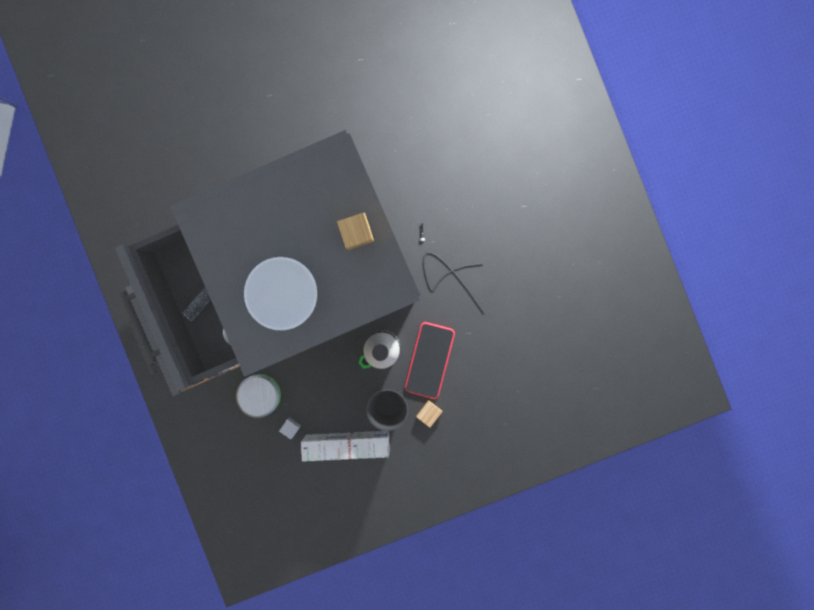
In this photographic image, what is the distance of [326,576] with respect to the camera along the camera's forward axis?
2535 millimetres

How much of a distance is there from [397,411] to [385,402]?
30 millimetres

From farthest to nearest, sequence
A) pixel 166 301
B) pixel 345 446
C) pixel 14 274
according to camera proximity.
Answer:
pixel 14 274 → pixel 345 446 → pixel 166 301

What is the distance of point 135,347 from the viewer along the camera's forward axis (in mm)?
1661

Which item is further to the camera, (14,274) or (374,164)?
(14,274)

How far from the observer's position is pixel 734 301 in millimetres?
2532

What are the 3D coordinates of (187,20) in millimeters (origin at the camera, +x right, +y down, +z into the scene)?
(-447, -581, 1659)

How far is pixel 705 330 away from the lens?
8.308ft

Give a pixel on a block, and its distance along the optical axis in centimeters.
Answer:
[429, 413], 164.3 centimeters

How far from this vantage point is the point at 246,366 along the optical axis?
1065 millimetres

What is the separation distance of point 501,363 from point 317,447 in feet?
1.338

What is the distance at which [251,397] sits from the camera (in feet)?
5.336

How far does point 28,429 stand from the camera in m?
2.535

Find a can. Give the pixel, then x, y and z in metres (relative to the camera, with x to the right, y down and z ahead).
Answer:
[258, 396], at (-0.298, 0.182, 1.626)

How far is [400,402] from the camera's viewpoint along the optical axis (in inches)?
65.25

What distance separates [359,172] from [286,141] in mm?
643

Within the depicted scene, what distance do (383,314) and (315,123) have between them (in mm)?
726

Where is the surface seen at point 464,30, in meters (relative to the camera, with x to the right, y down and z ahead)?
(0.117, -0.562, 1.659)

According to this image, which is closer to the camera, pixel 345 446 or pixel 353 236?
pixel 353 236
